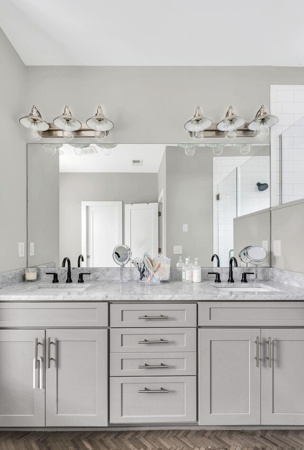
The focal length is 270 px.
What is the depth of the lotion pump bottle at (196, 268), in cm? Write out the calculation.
Opposite edges: (196, 257), (196, 282)
Real size ≈ 20.0 cm
Size in pixels = 282 − 257 = 25 px
Depth = focal length × real size / size in pixels = 270 × 20.0 / 25 = 216.0 cm
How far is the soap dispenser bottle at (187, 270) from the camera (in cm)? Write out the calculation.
Opposite edges: (187, 257), (186, 282)
Real size ≈ 19.7 cm
Size in pixels = √((187 − 186)² + (282 − 257)²) = 25 px
Depth = focal length × real size / size in pixels = 270 × 19.7 / 25 = 212.8 cm
